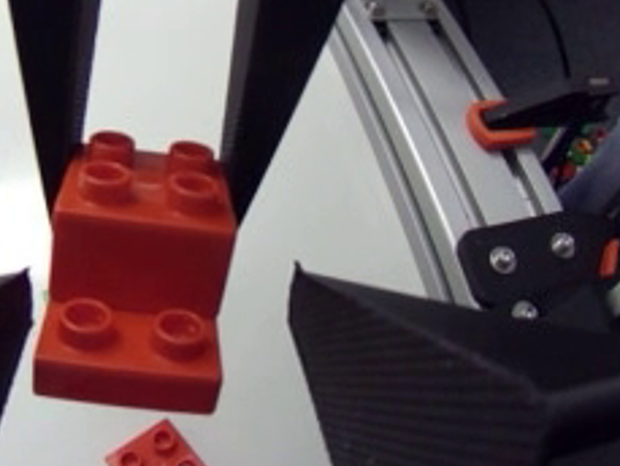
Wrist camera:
Query: what is distance of the spot at (x=572, y=136) to the camera
1. 14.5 inches
2. 7.6 inches
3. 4.0 inches
4. 27.9 inches
Result: 1
Query: distance from camera to the spot at (x=377, y=350)?
1. 0.9 inches
2. 3.7 inches
3. 0.4 inches
4. 1.8 inches
Result: 2
Query: Can you tell how much farther the camera is from the spot at (x=188, y=14) than from the spot at (x=31, y=191)?
1. 3.7 inches
2. 2.1 inches
Result: 1
Query: Need depth of the spot at (x=188, y=226) from the camera.
1. 4.0 inches
2. 16.1 inches
3. 32.3 inches
4. 8.0 inches
Result: 1
Query: Could you estimate how far the spot at (x=234, y=310) is from the camera?
1. 49.4 inches
2. 23.9 inches
3. 11.6 inches
Result: 3
